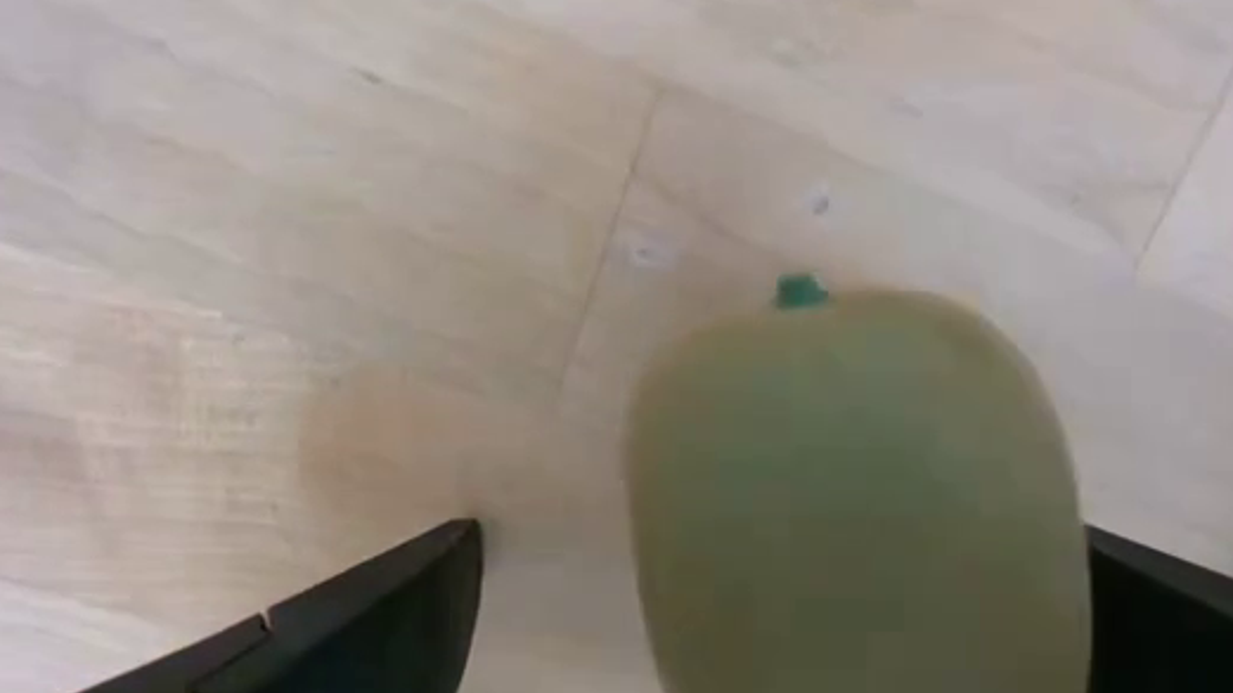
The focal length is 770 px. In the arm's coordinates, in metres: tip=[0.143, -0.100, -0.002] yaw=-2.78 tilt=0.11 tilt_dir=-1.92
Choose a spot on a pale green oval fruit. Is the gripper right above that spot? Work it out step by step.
Pale green oval fruit: at (853, 533)
Where the gripper would land: (754, 546)
Gap right in the picture ≈ 0.005 m
Gap up in the picture ≈ 0.014 m
Picture right, in the arm's axes = (cos(yaw), sin(yaw)) = (cos(-2.78), sin(-2.78)) = (-0.935, -0.354)
Picture up, in the arm's axes = (-sin(yaw), cos(yaw)) = (0.354, -0.935)
Move = gap right · picture right + gap up · picture up = 0.005 · (-0.935, -0.354) + 0.014 · (0.354, -0.935) = (0.000, -0.015) m
Target = tip + move = (0.143, -0.100) + (0.000, -0.015) = (0.143, -0.115) m
Length of the move = √(0.000² + (-0.015)²) = 0.015 m
Lined up (within 0.02 m)? 0.015 < 0.02, so yes
